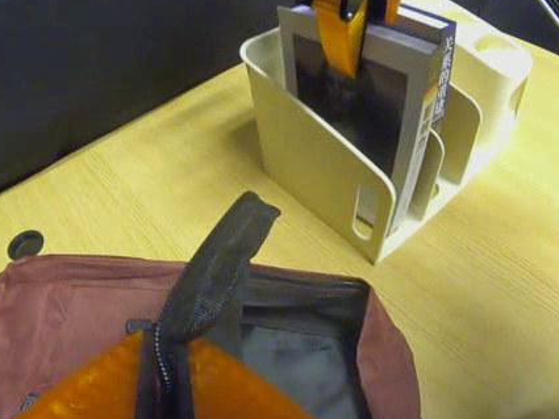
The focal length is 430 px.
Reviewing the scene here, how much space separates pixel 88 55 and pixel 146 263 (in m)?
0.330

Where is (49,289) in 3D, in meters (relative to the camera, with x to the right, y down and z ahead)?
(-0.201, 0.088, 0.332)

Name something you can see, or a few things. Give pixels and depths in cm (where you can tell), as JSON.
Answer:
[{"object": "desk", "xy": [522, 283]}, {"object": "bookshelf", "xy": [324, 170], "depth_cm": 44.9}, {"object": "schoolbag", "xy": [61, 321], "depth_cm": 31.8}]

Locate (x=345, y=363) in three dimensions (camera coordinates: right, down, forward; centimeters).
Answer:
(7.2, 16.6, 38.1)

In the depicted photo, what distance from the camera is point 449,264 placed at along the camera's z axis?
18.11 inches

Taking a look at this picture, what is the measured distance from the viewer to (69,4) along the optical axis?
0.395 metres

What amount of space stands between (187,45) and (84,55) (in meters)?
0.172

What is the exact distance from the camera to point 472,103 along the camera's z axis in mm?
442

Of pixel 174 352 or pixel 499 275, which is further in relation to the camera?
pixel 499 275

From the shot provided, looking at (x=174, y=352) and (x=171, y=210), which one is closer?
(x=174, y=352)

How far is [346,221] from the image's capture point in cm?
47.4

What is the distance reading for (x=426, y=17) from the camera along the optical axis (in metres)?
0.362

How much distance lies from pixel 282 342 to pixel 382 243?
152 mm

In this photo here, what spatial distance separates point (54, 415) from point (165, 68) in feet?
1.985

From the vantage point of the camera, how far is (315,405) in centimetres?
35.0

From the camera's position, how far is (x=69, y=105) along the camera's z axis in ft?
1.686

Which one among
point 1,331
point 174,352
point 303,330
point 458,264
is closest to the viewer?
point 174,352

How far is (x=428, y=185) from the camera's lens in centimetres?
45.8
